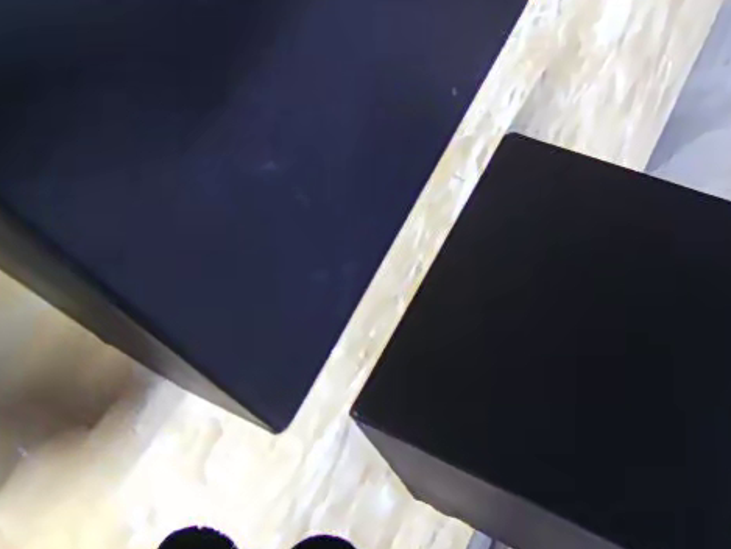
Relative to the spot at pixel (30, 448), how far back does the spot at pixel (421, 303) sit?
=> 15.4 centimeters
Please determine whether the spot at pixel (290, 270) is closer to the camera than the spot at pixel (123, 460). (Y/N)
=> Y
Let me know the depth of the spot at pixel (67, 345).
=> 18.4 centimeters
Can you tell me whether the spot at pixel (298, 526) or the spot at pixel (725, 63) is closer to the camera?
=> the spot at pixel (298, 526)
How far do you reckon the spot at pixel (421, 303) is from the spot at pixel (67, 345)?
=> 17.8 centimeters
